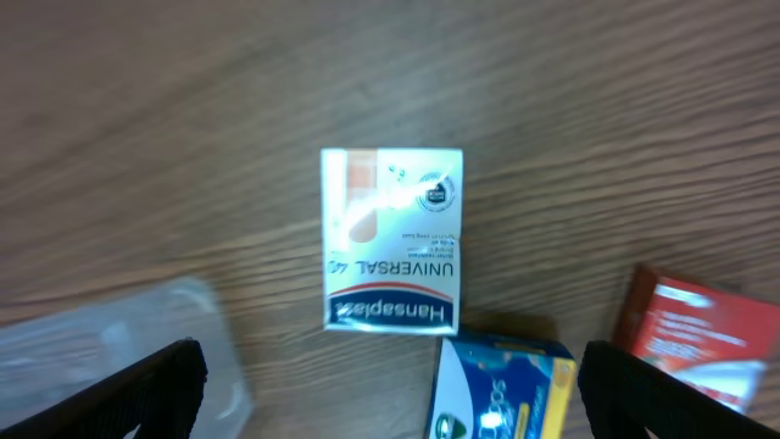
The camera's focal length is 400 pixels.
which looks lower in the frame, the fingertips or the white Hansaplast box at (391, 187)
the fingertips
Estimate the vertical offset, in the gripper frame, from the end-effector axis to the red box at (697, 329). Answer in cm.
down: 8.2 cm
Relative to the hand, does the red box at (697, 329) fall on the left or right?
right
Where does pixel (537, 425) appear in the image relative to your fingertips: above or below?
below
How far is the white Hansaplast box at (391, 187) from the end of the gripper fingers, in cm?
13.9 cm
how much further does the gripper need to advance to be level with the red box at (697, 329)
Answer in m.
0.109 m
